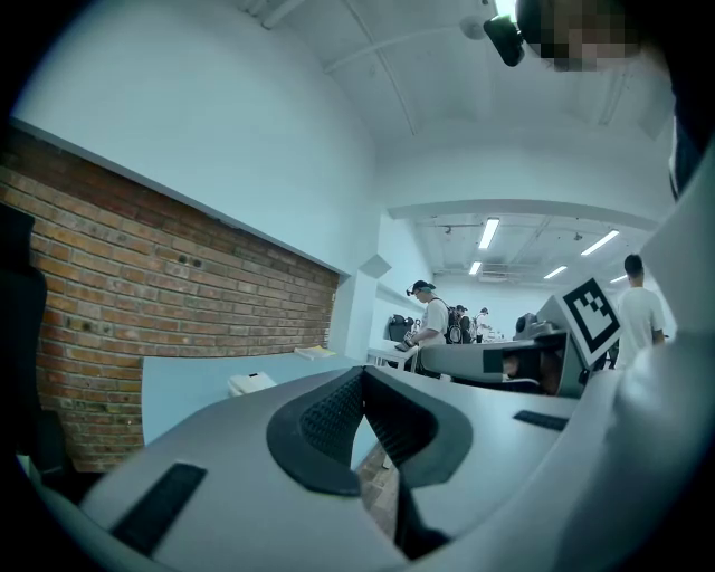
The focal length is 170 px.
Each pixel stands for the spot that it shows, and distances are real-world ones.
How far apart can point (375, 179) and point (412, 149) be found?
575mm

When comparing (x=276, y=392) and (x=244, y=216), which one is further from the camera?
(x=244, y=216)

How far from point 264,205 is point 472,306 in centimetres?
616.8

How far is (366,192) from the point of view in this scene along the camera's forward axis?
1644 mm

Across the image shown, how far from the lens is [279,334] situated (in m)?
1.022

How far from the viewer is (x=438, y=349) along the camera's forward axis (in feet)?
0.451

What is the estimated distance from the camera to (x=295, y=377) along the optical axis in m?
0.747

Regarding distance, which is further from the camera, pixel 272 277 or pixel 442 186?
pixel 442 186

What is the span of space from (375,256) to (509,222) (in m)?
3.360

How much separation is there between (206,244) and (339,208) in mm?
951

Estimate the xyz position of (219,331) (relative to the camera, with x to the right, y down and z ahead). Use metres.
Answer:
(-0.711, 0.244, 0.696)

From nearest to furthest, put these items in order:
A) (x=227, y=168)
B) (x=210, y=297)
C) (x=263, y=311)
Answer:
(x=227, y=168) < (x=210, y=297) < (x=263, y=311)

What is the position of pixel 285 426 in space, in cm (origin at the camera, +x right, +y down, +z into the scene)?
(-2.7, 5.2, 4.8)

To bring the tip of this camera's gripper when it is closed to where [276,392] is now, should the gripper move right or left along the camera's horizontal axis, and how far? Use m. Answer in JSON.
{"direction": "left", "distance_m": 0.049}

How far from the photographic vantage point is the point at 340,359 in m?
1.189

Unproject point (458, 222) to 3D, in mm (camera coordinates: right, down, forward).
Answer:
(2081, -1275, 3136)

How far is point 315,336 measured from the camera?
1.319 m

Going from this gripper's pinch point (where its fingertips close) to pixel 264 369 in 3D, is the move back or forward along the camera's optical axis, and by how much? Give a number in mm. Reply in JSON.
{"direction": "forward", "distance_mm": 624}

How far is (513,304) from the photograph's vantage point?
4431 mm

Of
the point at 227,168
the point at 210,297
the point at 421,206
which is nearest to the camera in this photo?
the point at 227,168

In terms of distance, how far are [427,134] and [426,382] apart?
2.451 metres

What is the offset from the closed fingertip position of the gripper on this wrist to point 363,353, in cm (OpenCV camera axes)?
(3.4, 64.8, 149.6)

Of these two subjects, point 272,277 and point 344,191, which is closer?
point 272,277

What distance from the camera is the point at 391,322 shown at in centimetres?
272.4

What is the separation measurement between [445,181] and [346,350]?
5.792 feet

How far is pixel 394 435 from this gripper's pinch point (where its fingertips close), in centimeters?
4.9

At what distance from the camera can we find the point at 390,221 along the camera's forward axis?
1.663 m
